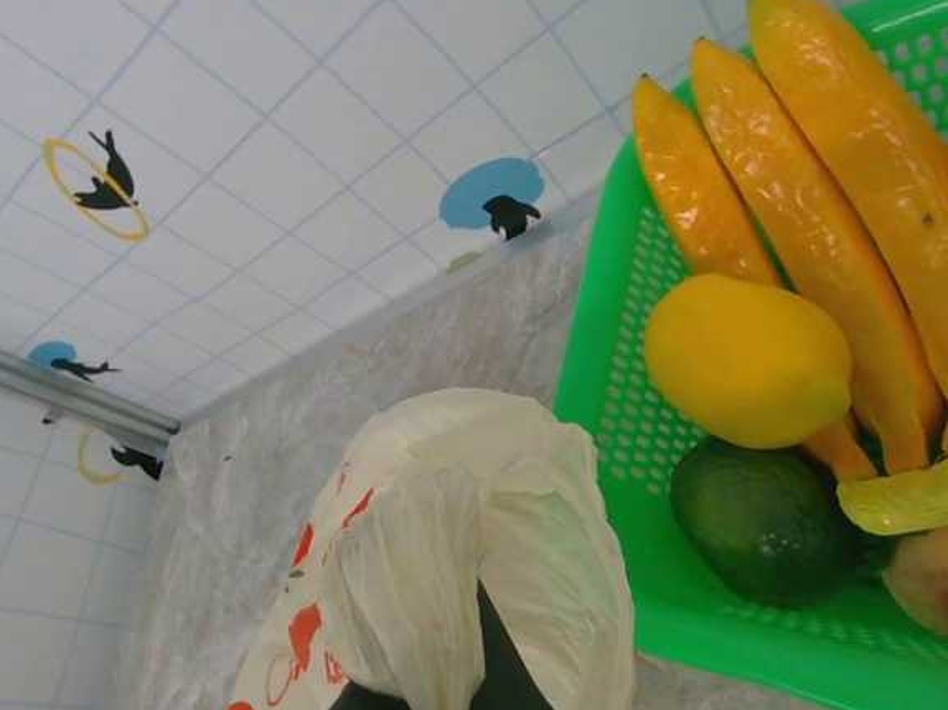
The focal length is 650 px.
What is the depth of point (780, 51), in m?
0.255
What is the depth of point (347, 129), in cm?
46.1
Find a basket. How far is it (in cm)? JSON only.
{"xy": [619, 455], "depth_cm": 28.1}
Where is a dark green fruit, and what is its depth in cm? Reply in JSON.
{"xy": [764, 518], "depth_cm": 23.9}
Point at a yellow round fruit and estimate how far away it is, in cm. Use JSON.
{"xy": [747, 361], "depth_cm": 23.5}
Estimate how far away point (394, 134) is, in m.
0.463
